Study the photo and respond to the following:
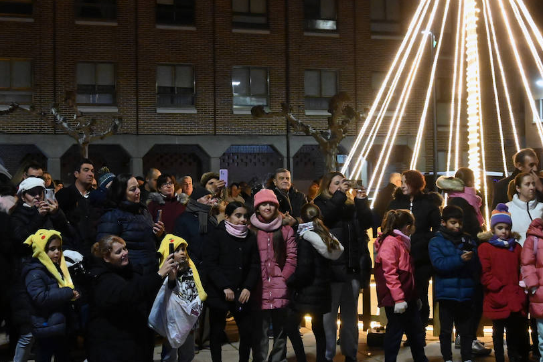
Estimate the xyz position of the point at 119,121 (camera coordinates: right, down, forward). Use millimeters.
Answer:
(-5171, -2023, 28069)

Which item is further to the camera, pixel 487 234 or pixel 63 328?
pixel 487 234

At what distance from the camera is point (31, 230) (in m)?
7.84

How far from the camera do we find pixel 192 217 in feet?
28.4

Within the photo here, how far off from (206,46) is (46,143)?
22.6ft

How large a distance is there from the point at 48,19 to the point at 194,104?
6.04 metres

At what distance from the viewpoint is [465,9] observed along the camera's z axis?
38.8ft

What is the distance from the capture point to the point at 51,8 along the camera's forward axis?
28513 millimetres

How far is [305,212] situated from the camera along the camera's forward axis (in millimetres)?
8450

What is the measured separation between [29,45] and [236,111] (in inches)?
310

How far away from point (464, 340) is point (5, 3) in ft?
77.9

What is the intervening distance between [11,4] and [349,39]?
12.9 meters

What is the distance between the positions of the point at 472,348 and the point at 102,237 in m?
3.90

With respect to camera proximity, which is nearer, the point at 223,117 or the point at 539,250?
the point at 539,250

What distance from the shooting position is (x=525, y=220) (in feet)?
30.8

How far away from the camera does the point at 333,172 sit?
29.5 ft

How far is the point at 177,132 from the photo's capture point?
99.0ft

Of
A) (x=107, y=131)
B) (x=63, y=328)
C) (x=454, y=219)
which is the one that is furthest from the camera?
(x=107, y=131)

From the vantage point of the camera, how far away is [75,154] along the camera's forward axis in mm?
29810

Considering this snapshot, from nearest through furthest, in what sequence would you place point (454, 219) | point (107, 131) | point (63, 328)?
point (63, 328), point (454, 219), point (107, 131)

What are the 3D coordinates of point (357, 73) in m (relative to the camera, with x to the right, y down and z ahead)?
(3.34, -4.21, 32.58)

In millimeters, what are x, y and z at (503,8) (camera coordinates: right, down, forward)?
(3208, -2398, 11636)

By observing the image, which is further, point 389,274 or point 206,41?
point 206,41
